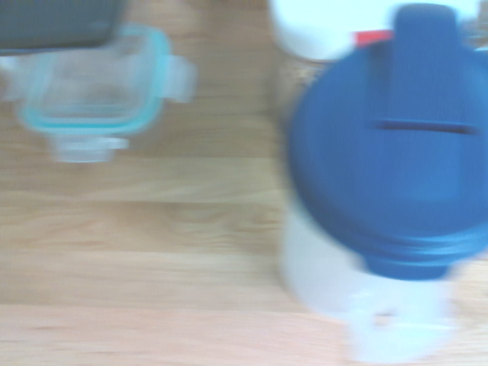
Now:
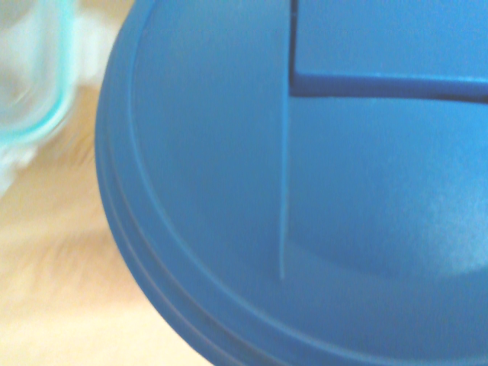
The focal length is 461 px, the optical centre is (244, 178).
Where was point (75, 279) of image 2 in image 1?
[141, 225]
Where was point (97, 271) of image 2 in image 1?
[156, 222]
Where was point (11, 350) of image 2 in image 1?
[90, 265]
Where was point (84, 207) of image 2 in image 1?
[155, 177]
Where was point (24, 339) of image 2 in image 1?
[99, 259]
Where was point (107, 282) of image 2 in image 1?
[163, 231]
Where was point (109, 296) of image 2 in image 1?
[162, 241]
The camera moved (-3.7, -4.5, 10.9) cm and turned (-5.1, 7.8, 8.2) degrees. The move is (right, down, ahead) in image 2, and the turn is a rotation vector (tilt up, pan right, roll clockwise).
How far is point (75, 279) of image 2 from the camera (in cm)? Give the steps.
In image 1: (141, 225)
Lens distortion: small
Without the rotation = (141, 225) rotated by (5.1, -7.8, -8.2) degrees = (79, 204)
Disparity in y = 204 − 279 = -75 px
Pixels from centre = 204 − 178 = 26 px
Depth = (focal length × move down − pixels from centre × move ahead) ÷ disparity = (461 × (-4.5) − 26 × 10.9) ÷ (-75) = (-2074.5 − 283.4) ÷ (-75) = -2357.9 ÷ (-75) = 31.4 cm
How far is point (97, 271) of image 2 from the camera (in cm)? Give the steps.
In image 1: (156, 222)
Lens distortion: small
Without the rotation = (156, 222) rotated by (5.1, -7.8, -8.2) degrees = (94, 199)
Disparity in y = 199 − 271 = -72 px
Pixels from centre = 199 − 178 = 21 px
Depth = (focal length × move down − pixels from centre × move ahead) ÷ disparity = (461 × (-4.5) − 21 × 10.9) ÷ (-72) = (-2074.5 − 228.9) ÷ (-72) = -2303.4 ÷ (-72) = 32.0 cm
